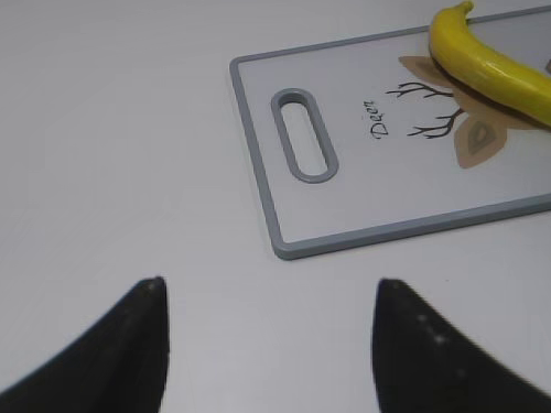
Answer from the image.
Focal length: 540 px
Of the two, the grey-rimmed board at pixel x=284, y=247 and the spot at pixel x=31, y=69, which is closest to the camera? Answer: Of the spot at pixel x=31, y=69 and the grey-rimmed board at pixel x=284, y=247, the one nearer the lens is the grey-rimmed board at pixel x=284, y=247.
Quick check: how far is the grey-rimmed board at pixel x=284, y=247 from the spot at pixel x=143, y=22? Answer: Straight-line distance, the grey-rimmed board at pixel x=284, y=247 to the spot at pixel x=143, y=22: 12.7 inches.
Let me check the distance from the spot at pixel x=305, y=243 to the spot at pixel x=40, y=185. Answer: The real-world distance between the spot at pixel x=305, y=243 and the spot at pixel x=40, y=185 is approximately 8.8 inches.
The spot at pixel x=305, y=243 is how far from the camera? Answer: The distance from the camera to the spot at pixel x=305, y=243 is 15.3 inches.
For this image, determine the depth of the spot at pixel x=47, y=223. Answer: In camera coordinates, the spot at pixel x=47, y=223 has a depth of 16.3 inches.
How much further away from here is the spot at pixel x=143, y=22 than the spot at pixel x=40, y=185? Answer: Relative to the camera, the spot at pixel x=143, y=22 is deeper than the spot at pixel x=40, y=185 by 5.1 inches.
Now find how far the spot at pixel x=381, y=275 is from the spot at pixel x=31, y=69. Answer: A straight line from the spot at pixel x=31, y=69 to the spot at pixel x=381, y=275 would be 15.4 inches long.
